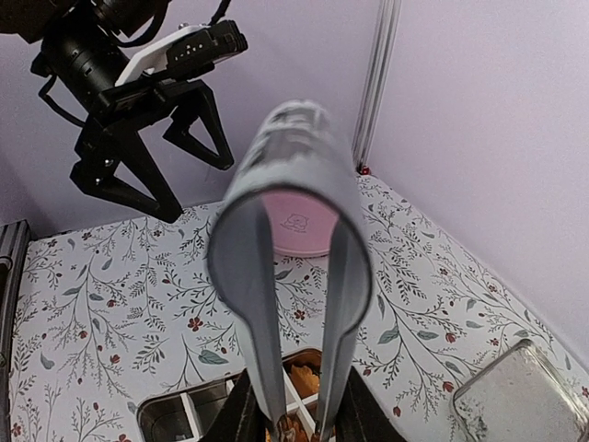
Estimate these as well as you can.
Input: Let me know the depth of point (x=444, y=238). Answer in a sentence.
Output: It's about 53.1 cm away.
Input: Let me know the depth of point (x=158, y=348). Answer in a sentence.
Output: It's about 30.6 cm away.
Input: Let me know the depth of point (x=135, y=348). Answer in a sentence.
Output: It's about 30.0 cm away.
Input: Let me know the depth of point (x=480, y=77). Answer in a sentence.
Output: It's about 42.3 cm away.
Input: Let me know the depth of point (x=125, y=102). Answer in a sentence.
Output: It's about 18.9 cm away.
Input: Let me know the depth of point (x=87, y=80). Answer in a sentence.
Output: It's about 19.1 cm away.
